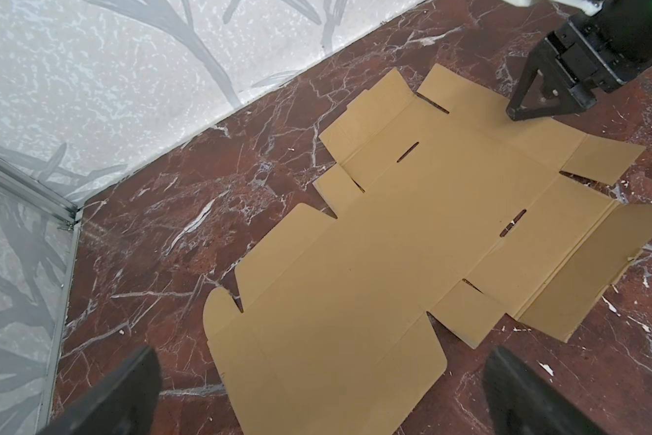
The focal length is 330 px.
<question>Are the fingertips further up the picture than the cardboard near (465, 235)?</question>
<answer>No.</answer>
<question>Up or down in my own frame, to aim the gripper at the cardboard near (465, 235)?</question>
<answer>Down.</answer>
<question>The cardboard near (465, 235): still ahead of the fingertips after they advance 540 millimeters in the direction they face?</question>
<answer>No.</answer>
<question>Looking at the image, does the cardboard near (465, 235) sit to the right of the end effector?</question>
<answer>Yes.</answer>
